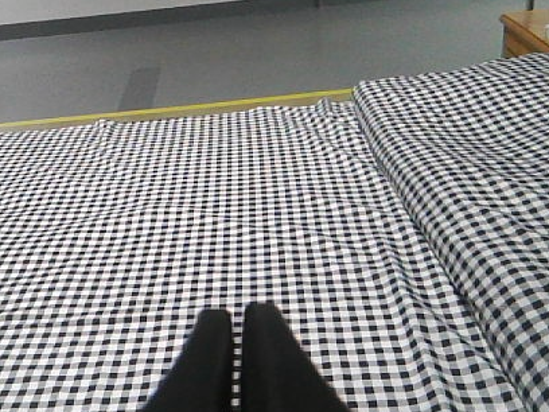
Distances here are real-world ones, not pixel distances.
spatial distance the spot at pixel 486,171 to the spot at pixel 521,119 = 21 cm.
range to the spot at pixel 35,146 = 146 cm.
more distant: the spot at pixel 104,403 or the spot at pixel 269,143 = The spot at pixel 269,143.
